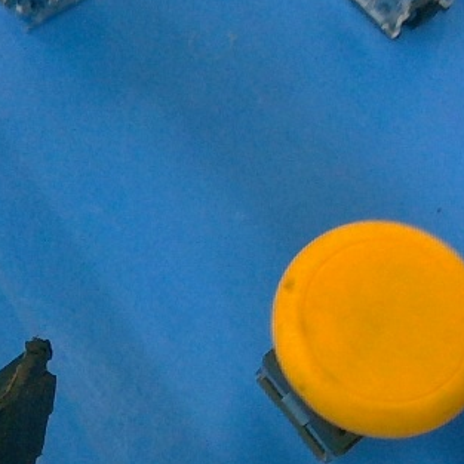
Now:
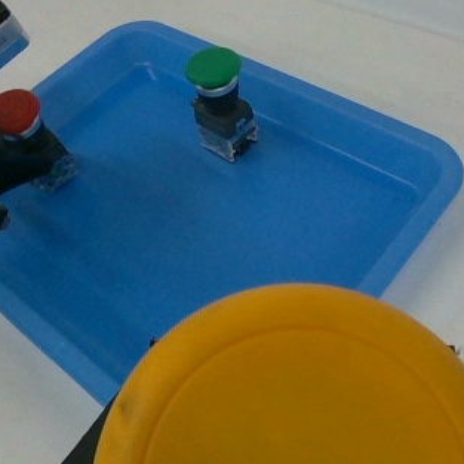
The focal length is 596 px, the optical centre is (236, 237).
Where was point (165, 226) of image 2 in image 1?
[234, 136]
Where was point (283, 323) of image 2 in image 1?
moved
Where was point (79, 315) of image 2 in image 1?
[25, 281]
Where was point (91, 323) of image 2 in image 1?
[44, 308]
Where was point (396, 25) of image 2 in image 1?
out of view
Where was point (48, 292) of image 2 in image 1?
out of view
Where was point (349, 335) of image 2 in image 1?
moved
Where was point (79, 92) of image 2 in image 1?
out of view
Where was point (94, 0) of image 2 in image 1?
out of view
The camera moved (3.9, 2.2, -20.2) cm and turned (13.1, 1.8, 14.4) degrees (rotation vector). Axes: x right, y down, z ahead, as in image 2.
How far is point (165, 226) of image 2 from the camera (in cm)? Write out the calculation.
Match in image 1: (234, 136)
Lens distortion: small
With the camera's turn undone = (234, 136) rotated by (-13.1, -1.8, -14.4) degrees = (208, 278)
Parallax in y = 278 - 226 = 52 px
Pixels from centre = 278 - 237 = 41 px
Depth = (focal length * move down - pixels from centre * move ahead) / parallax = (596 * 2.2 - 41 * (-20.2)) / 52 = (1311.2 - (-828.2)) / 52 = 2139.4 / 52 = 41.1 cm
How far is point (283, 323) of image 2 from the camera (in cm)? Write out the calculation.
Match in image 1: it moved, so can't triangulate
Estimated depth: about 6.5 cm
